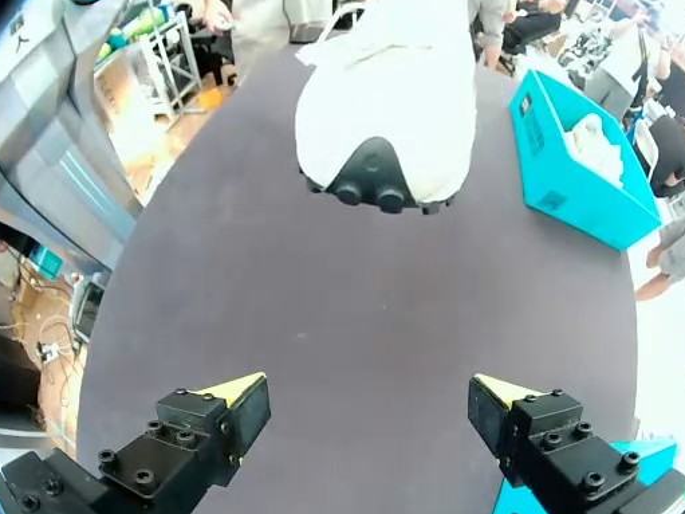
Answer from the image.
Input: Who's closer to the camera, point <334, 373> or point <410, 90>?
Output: point <410, 90>
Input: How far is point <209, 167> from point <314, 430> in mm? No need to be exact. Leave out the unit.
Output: 436
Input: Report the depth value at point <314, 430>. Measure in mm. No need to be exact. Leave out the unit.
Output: 279
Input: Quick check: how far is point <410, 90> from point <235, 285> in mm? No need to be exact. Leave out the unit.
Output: 314
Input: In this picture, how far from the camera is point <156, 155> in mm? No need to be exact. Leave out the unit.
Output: 1492
